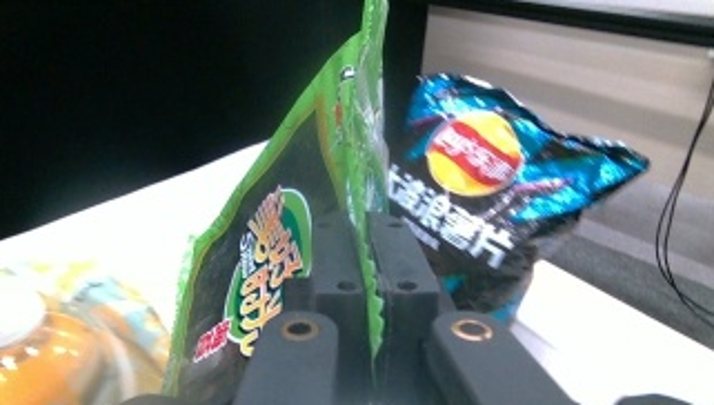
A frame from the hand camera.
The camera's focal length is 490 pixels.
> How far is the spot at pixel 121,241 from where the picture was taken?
I'd say 50.0 cm.
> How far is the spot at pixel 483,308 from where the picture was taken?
I'd say 29.9 cm.
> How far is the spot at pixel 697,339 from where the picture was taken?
I'd say 124.6 cm.
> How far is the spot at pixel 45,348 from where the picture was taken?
I'd say 20.4 cm.
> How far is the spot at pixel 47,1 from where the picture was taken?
I'd say 104.5 cm.
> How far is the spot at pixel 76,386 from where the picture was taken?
I'd say 20.9 cm.
